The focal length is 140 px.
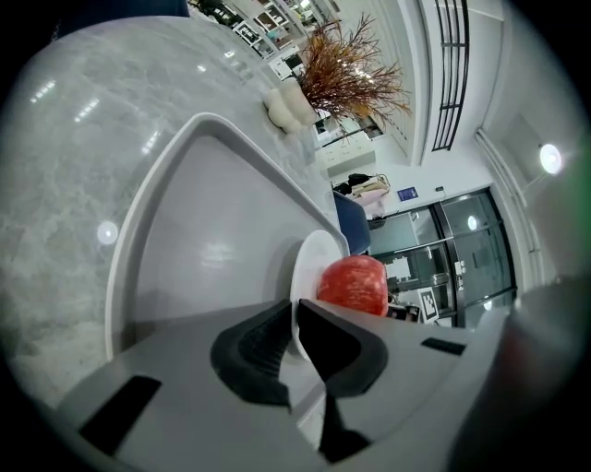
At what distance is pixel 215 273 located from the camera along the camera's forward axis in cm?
9.2

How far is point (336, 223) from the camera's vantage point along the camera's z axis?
1.493 ft

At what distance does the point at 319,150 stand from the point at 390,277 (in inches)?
132.94

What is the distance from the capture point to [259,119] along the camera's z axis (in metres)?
0.205

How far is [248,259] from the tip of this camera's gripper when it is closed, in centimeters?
5.8

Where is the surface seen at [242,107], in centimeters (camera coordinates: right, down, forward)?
(-8.4, -20.4, 17.3)

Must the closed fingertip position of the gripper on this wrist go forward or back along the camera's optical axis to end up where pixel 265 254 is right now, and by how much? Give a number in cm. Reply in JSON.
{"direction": "forward", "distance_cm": 2.9}

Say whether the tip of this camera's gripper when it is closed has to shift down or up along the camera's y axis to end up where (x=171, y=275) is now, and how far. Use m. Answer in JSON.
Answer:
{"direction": "up", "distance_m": 0.027}

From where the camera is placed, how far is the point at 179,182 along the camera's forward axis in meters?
0.078

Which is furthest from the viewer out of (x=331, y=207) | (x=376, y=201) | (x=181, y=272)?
(x=376, y=201)

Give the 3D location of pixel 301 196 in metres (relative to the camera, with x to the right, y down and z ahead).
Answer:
(0.011, -0.057, 0.214)

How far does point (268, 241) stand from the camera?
14.6cm

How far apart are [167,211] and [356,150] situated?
4.093 meters

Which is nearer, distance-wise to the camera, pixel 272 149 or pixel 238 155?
pixel 238 155

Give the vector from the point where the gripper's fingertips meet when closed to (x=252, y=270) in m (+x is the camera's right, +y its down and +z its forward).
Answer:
(-0.046, -0.020, 0.011)

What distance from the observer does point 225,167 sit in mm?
115

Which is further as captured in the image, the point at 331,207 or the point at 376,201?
the point at 376,201

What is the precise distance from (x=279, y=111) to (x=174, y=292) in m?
0.313

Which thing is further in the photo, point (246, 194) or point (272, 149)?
point (272, 149)

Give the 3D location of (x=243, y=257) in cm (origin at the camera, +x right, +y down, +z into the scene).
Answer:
(-4.4, 2.1, 11.6)

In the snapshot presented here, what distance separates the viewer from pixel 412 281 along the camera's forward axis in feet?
8.175

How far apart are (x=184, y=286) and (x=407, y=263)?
3.746 metres

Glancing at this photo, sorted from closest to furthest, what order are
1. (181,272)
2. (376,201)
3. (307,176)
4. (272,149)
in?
(181,272) → (272,149) → (307,176) → (376,201)

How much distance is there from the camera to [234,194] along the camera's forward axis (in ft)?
0.392

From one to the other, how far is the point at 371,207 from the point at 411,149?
169.7 centimetres

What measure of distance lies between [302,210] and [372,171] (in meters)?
3.936

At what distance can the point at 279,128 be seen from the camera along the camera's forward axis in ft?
0.877
